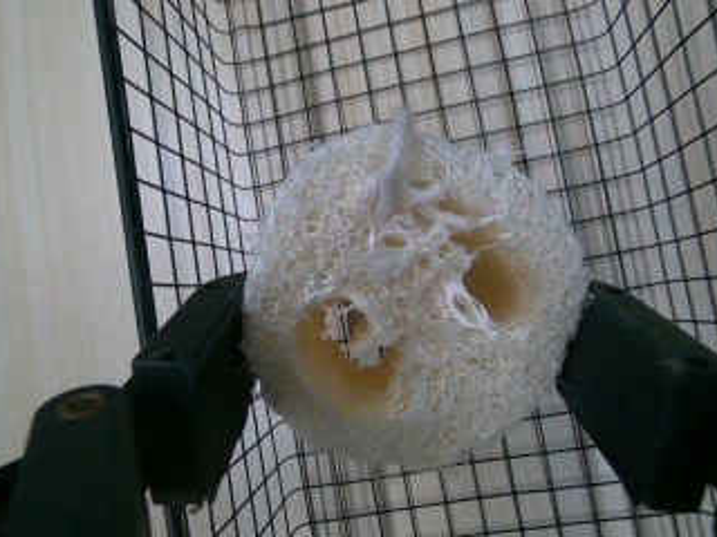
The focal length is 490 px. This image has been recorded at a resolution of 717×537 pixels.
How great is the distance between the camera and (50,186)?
20.8 cm

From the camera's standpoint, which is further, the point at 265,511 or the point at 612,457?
the point at 265,511

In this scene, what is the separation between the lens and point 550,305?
0.265 ft

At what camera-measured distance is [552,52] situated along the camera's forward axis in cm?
18.1

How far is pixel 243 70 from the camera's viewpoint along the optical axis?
0.198 meters

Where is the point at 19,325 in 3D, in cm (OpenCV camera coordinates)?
(-14.5, 2.4, 20.7)

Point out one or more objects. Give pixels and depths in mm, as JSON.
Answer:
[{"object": "cream loofah sponge", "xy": [411, 296], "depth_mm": 78}]

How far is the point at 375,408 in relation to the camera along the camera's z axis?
0.261 ft

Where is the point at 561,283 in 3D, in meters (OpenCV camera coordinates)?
(0.034, 0.002, 0.081)

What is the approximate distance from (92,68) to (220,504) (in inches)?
7.49

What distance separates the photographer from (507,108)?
0.182 meters

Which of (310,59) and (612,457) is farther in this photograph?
(310,59)

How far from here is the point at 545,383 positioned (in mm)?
84

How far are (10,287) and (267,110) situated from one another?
0.135m

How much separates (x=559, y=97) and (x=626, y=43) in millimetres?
30

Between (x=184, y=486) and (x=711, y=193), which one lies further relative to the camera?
(x=711, y=193)

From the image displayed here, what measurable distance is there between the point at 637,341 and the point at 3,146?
25.1 cm

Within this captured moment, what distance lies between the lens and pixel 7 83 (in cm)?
21.3
